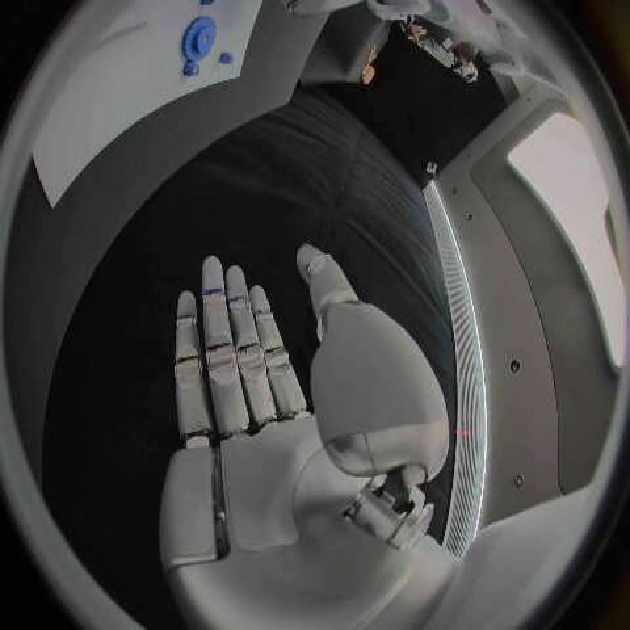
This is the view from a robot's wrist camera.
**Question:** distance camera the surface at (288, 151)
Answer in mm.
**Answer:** 926 mm

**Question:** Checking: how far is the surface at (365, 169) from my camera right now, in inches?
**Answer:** 53.5 in

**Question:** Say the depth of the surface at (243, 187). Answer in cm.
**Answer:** 70.3 cm

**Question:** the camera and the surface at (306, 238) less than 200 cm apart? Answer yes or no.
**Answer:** Yes

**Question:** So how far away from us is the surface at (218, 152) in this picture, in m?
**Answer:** 0.692 m

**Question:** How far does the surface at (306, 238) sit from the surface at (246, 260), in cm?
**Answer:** 29.9 cm

